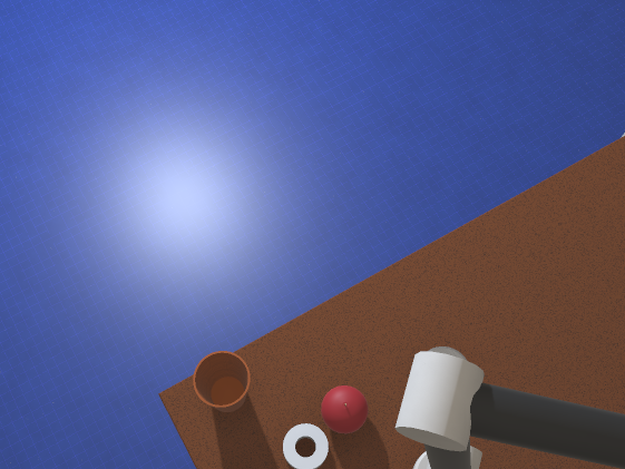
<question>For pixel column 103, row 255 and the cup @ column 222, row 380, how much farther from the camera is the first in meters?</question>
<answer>Roughly 0.84 m</answer>
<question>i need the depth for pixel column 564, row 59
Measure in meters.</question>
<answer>Roughly 2.42 m</answer>
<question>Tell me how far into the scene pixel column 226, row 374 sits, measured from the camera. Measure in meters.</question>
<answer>Roughly 1.33 m</answer>
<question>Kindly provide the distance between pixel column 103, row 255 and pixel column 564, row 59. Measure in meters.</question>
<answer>Roughly 1.41 m</answer>
